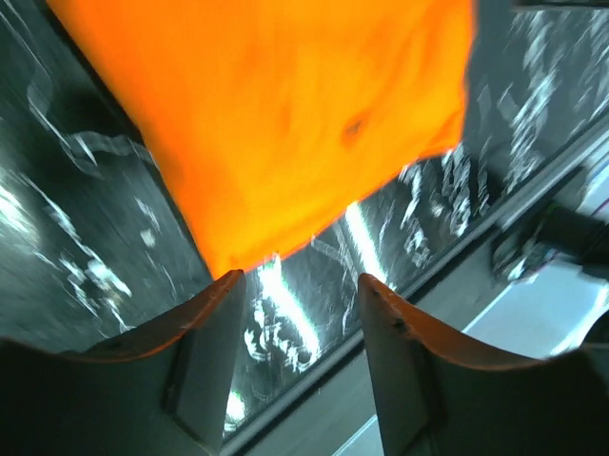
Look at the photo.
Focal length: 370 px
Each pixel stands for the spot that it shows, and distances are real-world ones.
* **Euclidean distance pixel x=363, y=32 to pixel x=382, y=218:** 15.5 cm
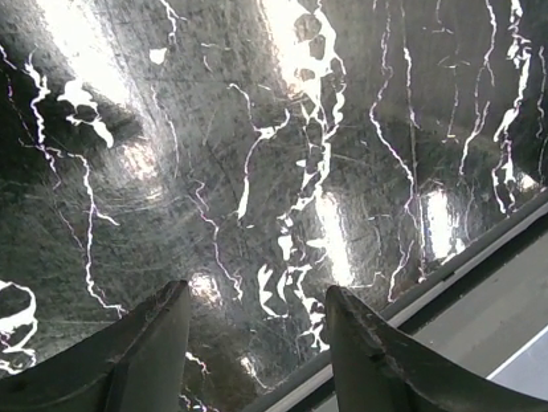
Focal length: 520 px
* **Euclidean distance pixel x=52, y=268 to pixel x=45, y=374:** 12.0 cm
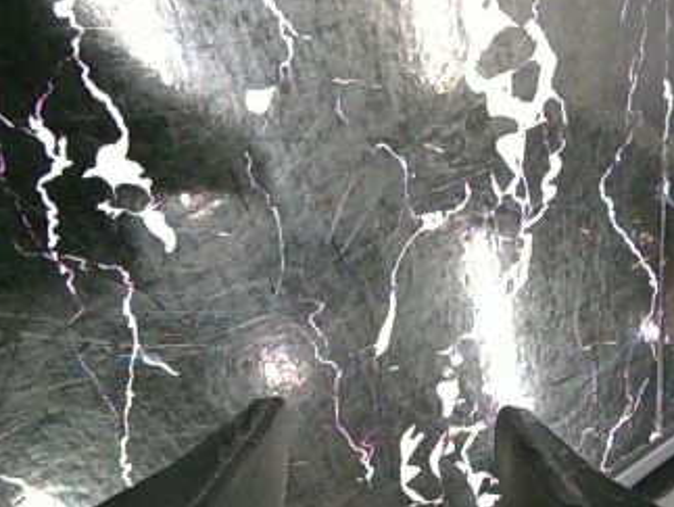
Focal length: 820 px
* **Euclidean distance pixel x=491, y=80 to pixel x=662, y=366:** 14.9 cm
